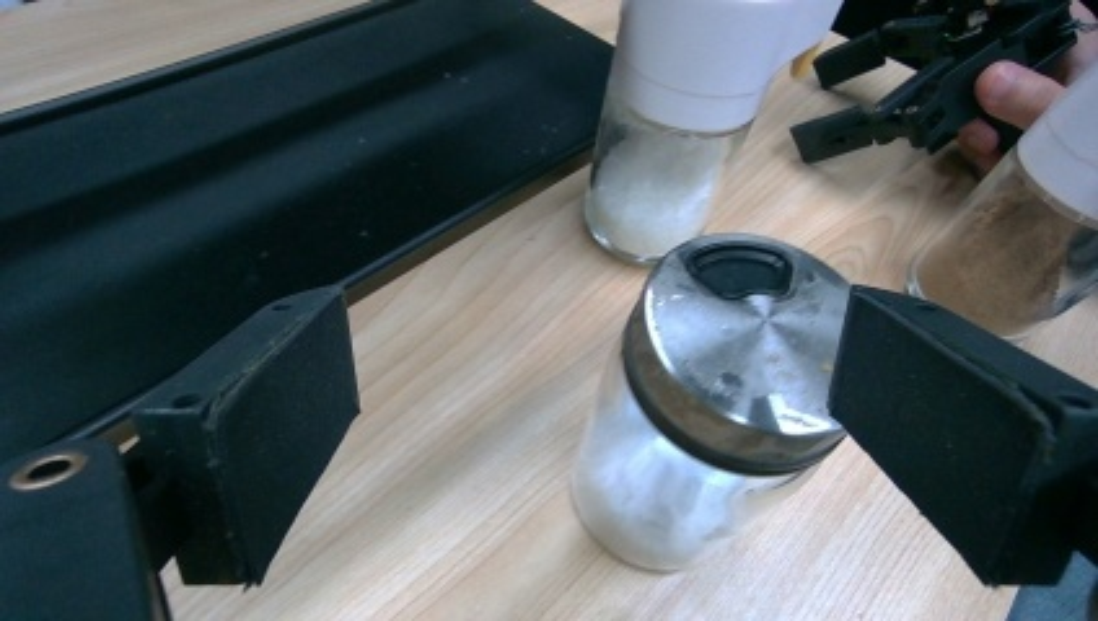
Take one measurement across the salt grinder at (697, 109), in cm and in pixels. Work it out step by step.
Physical size ≈ 5.9 cm
Opposite edges: (614, 56), (743, 139)
Apparent size = sqrt((743 - 614)^2 + (139 - 56)^2) = 153 px
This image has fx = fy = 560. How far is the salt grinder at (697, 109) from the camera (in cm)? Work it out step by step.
Distance from the camera = focal length * physical size / apparent size = 560 * 5.9 / 153 = 21.6 cm
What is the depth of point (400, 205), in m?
0.263
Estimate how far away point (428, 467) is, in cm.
20.4
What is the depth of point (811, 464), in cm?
12.0
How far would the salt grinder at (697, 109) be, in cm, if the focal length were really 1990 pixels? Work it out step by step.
Distance from the camera = focal length * physical size / apparent size = 1990 * 5.9 / 153 = 76.7 cm
